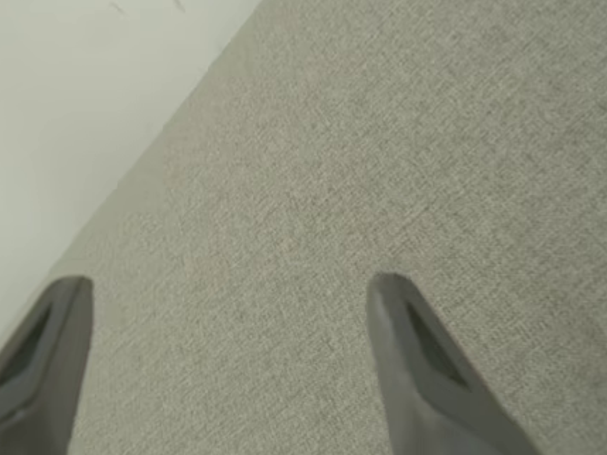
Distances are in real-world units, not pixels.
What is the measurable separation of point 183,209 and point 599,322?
8.40 inches

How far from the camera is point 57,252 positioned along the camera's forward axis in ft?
2.213

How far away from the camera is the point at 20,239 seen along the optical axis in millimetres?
655

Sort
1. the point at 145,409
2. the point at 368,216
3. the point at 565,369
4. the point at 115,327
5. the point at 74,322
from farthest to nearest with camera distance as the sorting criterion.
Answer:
the point at 115,327 > the point at 145,409 > the point at 368,216 > the point at 565,369 > the point at 74,322

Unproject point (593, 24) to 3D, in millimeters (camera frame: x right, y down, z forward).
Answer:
(79, -56, 195)

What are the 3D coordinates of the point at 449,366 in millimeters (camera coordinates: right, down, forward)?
(18, 17, 89)

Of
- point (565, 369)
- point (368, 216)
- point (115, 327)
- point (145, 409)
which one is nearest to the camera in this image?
point (565, 369)

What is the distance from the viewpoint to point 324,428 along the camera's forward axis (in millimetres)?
204

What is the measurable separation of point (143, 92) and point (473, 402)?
21.61 inches

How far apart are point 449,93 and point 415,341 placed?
5.84 inches

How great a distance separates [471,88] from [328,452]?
0.118 metres

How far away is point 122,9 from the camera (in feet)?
1.777

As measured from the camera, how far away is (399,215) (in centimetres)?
21.7

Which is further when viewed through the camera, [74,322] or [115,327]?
[115,327]

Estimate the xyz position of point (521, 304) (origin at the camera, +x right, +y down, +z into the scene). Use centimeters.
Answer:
(5.3, 1.9, 17.7)

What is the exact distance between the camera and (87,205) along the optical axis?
2.127ft

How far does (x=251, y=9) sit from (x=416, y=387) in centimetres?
52.1

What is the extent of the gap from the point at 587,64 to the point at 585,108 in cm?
1.4

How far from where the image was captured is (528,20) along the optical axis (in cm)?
21.3

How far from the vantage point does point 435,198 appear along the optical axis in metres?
0.210

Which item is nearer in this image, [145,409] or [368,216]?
[368,216]

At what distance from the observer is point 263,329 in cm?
24.0
